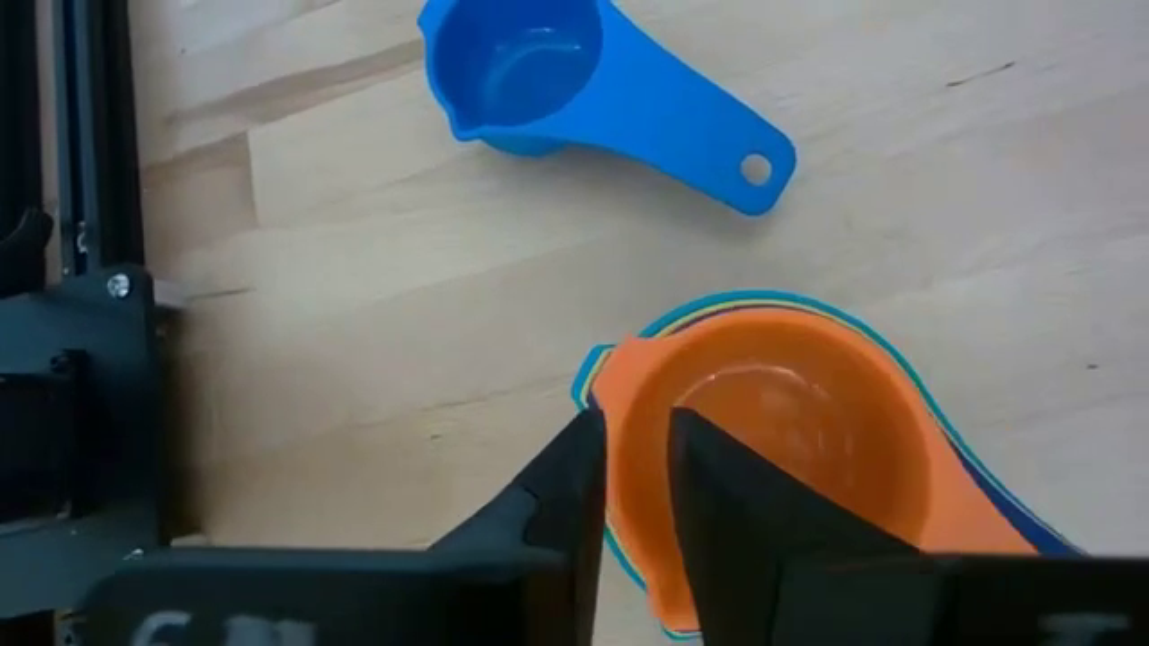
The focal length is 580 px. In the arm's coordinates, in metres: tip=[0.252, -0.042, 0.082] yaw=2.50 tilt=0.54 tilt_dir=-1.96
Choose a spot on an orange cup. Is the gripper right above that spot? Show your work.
Orange cup: at (868, 431)
Spot straight below the gripper: (651, 431)
Error right in the picture: about 0.051 m
Error up in the picture: about -0.001 m
Picture right, in the arm's axes = (cos(yaw), sin(yaw)) = (cos(2.50), sin(2.50)) = (-0.801, 0.598)
Picture up, in the arm's axes = (-sin(yaw), cos(yaw)) = (-0.598, -0.801)
Move = error right * picture right + error up * picture up = 0.051 * (-0.801, 0.598) + (-0.001) * (-0.598, -0.801) = (-0.040, 0.031) m
Goal = tip + move = (0.252, -0.042) + (-0.040, 0.031) = (0.212, -0.011) m
Length of the move = sqrt((-0.040)^2 + 0.031^2) = 0.051 m
Lined up (within 0.02 m)? 0.051 >= 0.02, so no
